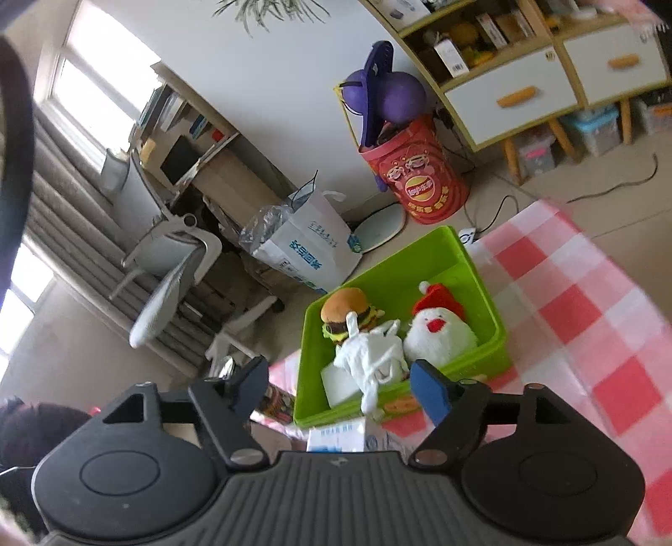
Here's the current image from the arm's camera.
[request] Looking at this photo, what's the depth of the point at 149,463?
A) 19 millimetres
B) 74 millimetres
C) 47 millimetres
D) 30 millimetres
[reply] C
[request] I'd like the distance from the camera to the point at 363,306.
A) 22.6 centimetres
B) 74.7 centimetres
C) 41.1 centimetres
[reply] C
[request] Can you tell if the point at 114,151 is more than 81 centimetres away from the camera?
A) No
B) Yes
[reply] B
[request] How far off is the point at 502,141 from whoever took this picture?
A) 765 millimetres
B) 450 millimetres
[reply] A
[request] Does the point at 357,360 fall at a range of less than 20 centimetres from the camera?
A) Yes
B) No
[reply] B
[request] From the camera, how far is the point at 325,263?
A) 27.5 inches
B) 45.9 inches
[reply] B
